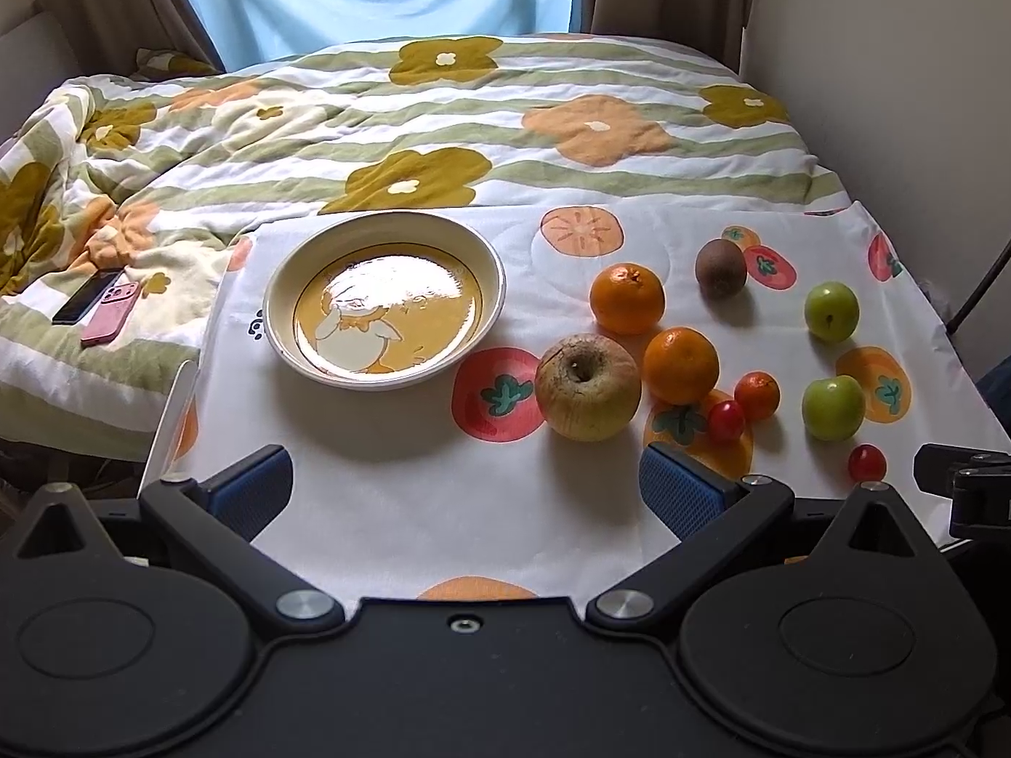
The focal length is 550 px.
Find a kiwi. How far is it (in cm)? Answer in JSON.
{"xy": [722, 269], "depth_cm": 44.2}
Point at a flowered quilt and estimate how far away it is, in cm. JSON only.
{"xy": [445, 142], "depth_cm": 97.2}
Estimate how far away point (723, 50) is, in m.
1.39
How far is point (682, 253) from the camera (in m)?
0.50
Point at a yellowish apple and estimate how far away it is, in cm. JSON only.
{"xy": [587, 387], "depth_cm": 34.1}
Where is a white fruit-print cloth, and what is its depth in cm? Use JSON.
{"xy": [402, 477], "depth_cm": 36.7}
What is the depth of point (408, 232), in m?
0.50
